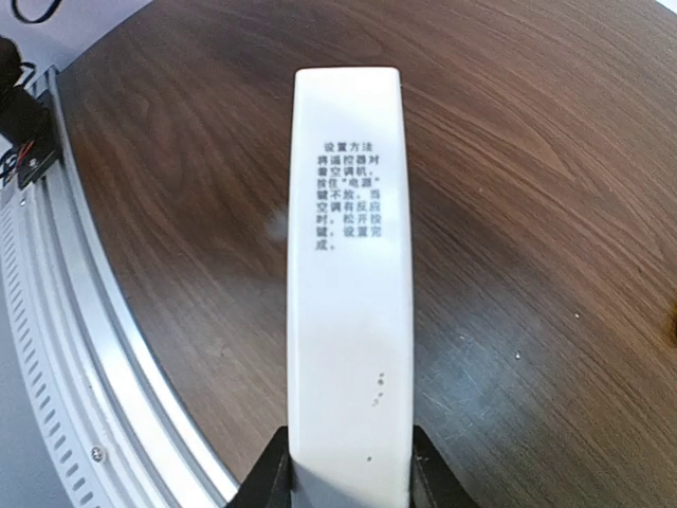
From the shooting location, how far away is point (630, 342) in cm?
15.3

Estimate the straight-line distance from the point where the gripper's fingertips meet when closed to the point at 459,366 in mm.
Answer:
93

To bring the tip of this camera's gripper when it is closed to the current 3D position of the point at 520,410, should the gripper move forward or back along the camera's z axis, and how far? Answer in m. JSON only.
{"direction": "forward", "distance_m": 0.060}

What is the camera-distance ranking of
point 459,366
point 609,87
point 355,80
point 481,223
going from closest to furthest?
point 355,80 < point 459,366 < point 481,223 < point 609,87

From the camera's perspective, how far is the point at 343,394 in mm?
74

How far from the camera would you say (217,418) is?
0.172 m

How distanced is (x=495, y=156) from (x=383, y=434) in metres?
0.194

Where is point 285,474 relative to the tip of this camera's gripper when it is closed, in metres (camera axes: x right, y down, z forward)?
(-0.015, -0.004, -0.022)

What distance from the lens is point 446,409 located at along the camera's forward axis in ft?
0.523

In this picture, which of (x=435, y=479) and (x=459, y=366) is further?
(x=459, y=366)

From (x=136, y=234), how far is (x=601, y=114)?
0.361m

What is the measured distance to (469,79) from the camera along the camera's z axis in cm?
24.1

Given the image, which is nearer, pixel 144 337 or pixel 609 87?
pixel 144 337

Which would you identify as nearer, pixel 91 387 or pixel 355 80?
pixel 355 80

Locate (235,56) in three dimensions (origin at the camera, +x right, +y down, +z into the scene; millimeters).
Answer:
(-103, -185, 296)

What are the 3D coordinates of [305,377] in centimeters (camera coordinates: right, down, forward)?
(-0.8, 2.7, 7.5)

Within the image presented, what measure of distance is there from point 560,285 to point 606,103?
0.172 metres

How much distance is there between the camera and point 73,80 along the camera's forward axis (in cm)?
36.5

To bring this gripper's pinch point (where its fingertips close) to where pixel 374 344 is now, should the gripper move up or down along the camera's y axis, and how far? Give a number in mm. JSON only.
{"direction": "up", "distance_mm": 35}

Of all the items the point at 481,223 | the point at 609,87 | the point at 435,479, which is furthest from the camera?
the point at 609,87

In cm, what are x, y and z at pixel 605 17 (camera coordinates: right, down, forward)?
(29.4, -26.3, 26.7)

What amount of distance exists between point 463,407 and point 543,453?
5.1cm

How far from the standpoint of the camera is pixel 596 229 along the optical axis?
0.597 feet

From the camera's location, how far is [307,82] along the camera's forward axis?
0.290ft

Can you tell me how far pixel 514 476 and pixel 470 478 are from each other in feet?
0.076

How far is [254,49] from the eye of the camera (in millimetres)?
297

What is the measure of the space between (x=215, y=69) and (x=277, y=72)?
0.233ft
